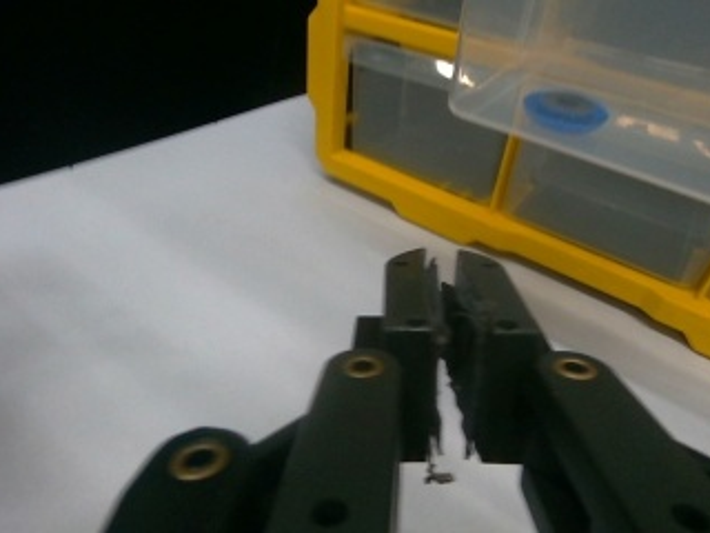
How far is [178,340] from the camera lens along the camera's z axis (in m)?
0.233

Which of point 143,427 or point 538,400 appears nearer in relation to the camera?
point 538,400

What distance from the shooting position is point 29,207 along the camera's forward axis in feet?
1.020

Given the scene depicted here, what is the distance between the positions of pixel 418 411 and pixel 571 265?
223mm

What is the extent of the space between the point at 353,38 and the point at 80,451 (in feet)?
0.839

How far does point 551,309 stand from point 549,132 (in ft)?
0.447

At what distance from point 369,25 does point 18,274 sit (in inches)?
9.25

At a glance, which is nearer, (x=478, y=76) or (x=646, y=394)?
(x=478, y=76)

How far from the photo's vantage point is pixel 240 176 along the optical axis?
359mm

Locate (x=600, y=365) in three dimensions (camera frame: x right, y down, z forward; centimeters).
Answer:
(3.8, 1.5, 7.2)

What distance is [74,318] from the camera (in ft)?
0.790

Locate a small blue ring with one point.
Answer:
(566, 109)

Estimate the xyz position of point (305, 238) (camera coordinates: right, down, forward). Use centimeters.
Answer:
(-3.0, -1.7, 30.3)

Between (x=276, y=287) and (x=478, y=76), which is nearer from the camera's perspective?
(x=478, y=76)

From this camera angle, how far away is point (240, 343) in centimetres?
23.3

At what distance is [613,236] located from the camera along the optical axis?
10.07 inches

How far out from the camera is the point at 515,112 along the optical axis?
161mm

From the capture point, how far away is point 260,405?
0.207 m
